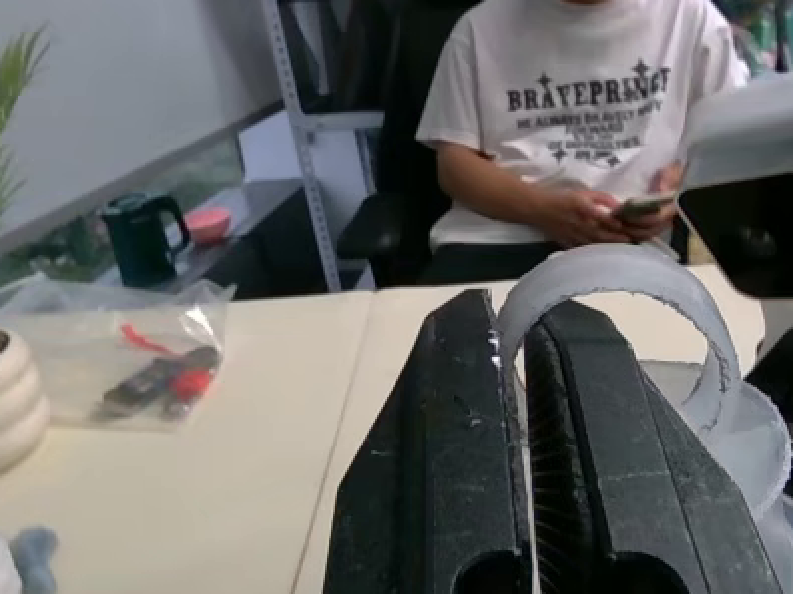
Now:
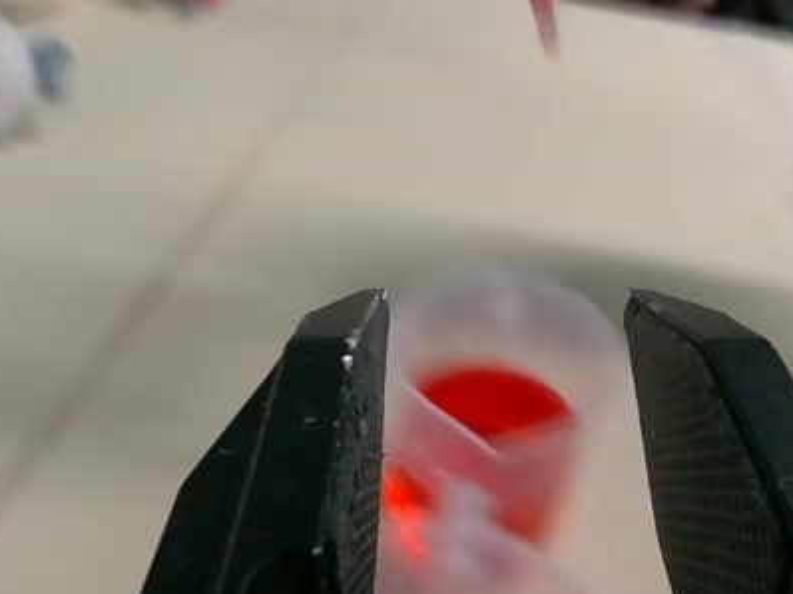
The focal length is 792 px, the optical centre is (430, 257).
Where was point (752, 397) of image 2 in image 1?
on the gripper
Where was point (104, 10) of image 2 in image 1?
[81, 433]
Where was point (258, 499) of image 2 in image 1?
on the gripper
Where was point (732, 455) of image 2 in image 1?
on the gripper
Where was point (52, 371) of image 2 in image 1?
out of view
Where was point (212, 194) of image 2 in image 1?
out of view
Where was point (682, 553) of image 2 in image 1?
on the gripper
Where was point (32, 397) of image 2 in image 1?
out of view
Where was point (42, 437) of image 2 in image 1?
out of view
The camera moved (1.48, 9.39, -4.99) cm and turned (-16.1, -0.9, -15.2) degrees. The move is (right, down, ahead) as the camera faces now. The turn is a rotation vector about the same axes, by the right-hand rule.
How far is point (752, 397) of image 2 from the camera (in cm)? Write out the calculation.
Same point in image 1: it moves with the camera, so can't triangulate
Depth by eye ≈ 6.9 cm
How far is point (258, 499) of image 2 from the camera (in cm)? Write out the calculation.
Same point in image 1: it moves with the camera, so can't triangulate
Depth by eye ≈ 6.4 cm
